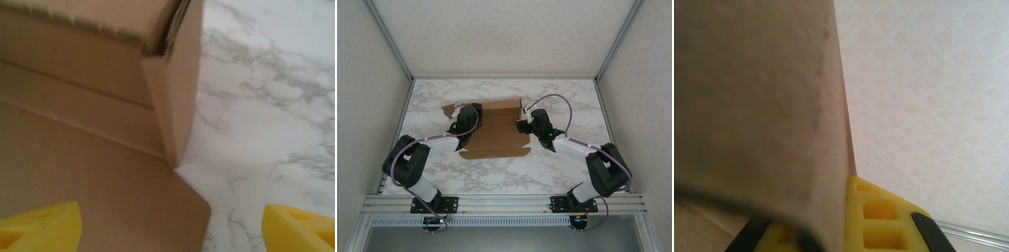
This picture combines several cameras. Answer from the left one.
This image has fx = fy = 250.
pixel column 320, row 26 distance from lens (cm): 31
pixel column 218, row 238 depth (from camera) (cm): 19
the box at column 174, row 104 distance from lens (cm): 11
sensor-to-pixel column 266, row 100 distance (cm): 26
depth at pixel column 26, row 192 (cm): 21
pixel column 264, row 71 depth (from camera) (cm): 28
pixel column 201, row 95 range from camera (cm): 26
